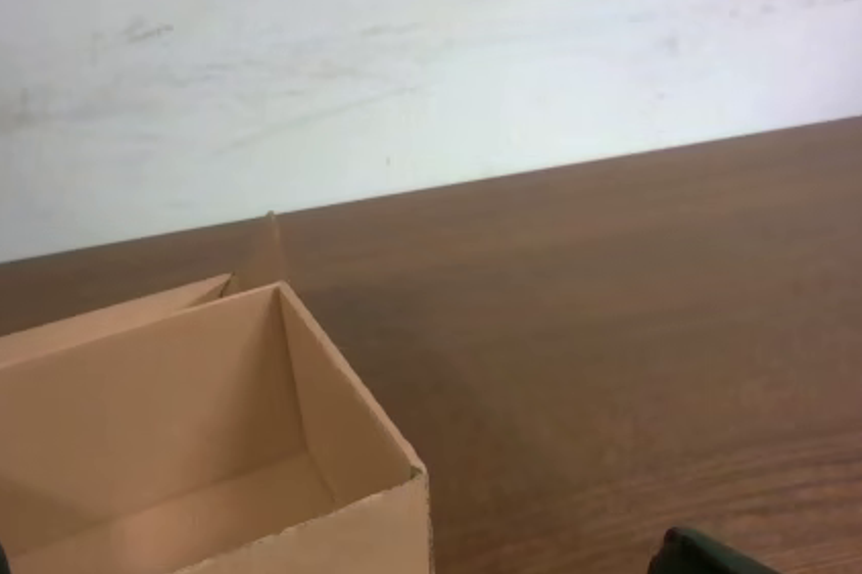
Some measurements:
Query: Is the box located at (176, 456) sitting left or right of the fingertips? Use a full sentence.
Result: With respect to the fingers, the box located at (176, 456) is located on the left.
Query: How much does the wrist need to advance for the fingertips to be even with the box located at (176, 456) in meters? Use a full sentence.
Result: Moving straight along its axis, the tool tip reaches the level of the box located at (176, 456) after 0.187 meters.
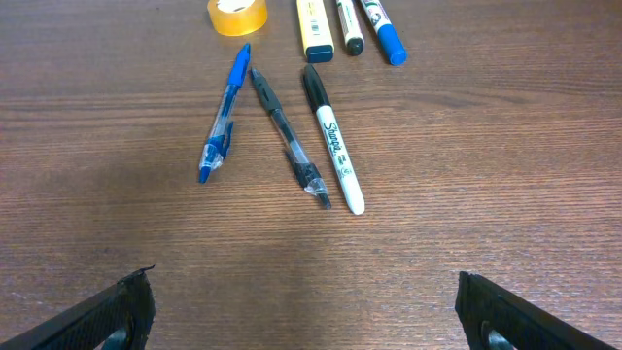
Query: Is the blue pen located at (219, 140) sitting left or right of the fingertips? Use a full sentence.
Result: With respect to the fingers, the blue pen located at (219, 140) is located on the left.
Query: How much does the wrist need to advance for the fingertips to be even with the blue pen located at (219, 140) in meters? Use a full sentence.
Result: Moving straight along its axis, the tool tip reaches the level of the blue pen located at (219, 140) after 0.144 meters.
